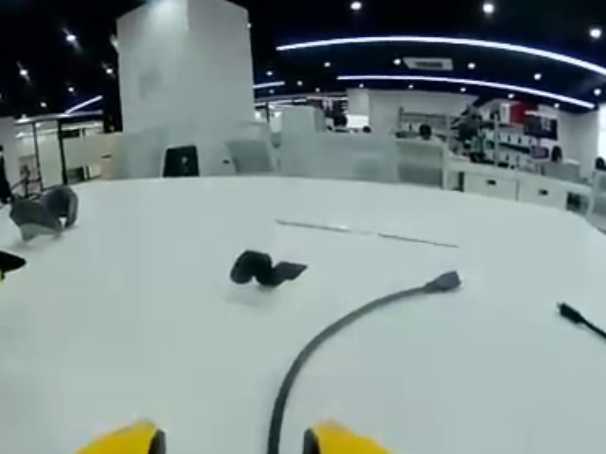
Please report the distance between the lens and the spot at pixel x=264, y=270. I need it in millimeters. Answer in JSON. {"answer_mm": 308}
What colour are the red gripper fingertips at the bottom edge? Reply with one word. Yellow
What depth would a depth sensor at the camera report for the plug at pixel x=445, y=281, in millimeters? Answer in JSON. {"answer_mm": 321}
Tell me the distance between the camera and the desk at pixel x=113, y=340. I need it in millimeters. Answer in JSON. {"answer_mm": 222}
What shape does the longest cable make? A curved arc
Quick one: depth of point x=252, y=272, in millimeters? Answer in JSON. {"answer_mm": 304}
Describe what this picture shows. A gripper with two fingers is over a white table holding cables and a few small dark items, with a large room of desks, shelves and ceiling lights behind it.
